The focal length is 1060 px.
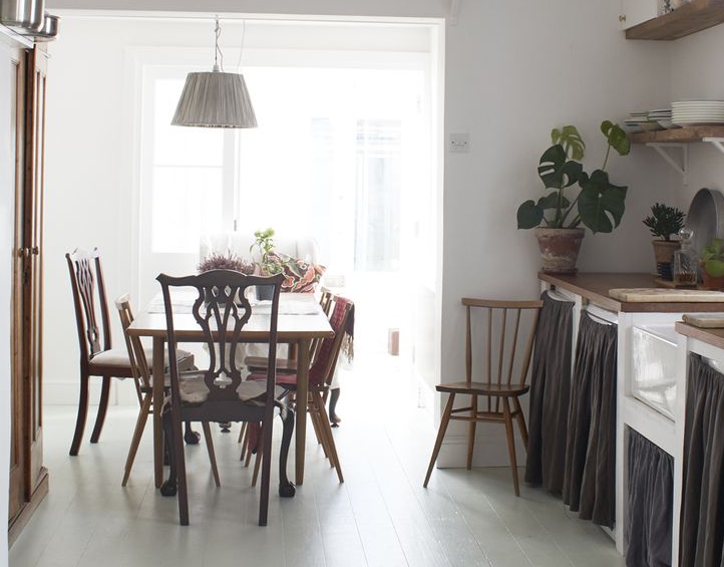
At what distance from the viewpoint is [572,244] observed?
16.3 ft

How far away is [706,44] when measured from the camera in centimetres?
475

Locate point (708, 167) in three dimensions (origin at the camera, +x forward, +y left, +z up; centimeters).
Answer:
(479, -160, 53)

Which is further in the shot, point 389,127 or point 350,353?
point 389,127

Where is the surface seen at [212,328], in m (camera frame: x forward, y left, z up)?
(5.04, 0.71, -0.21)

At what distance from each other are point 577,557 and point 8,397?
2100 mm

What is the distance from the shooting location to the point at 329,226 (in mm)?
7579

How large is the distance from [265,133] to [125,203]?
46.7 inches

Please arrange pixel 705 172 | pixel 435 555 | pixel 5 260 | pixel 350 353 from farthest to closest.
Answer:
1. pixel 350 353
2. pixel 705 172
3. pixel 435 555
4. pixel 5 260

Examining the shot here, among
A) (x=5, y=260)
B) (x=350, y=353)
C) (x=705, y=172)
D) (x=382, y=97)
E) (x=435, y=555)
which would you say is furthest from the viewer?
(x=382, y=97)

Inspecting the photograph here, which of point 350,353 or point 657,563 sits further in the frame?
point 350,353

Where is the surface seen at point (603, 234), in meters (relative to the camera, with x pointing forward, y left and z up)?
(5.17, -1.19, 0.24)

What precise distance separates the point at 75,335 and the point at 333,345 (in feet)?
7.44

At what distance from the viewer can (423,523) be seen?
14.3ft

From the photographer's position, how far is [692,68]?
4927 millimetres

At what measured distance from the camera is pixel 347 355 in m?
6.24

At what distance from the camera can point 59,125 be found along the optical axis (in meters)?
6.57

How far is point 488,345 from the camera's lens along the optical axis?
4.83 m

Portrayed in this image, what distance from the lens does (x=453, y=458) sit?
525 cm

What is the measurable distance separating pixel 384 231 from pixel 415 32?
1461 mm

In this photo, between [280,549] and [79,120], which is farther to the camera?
[79,120]

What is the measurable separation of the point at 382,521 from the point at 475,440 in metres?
1.01

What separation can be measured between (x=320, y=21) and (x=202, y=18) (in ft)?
1.97
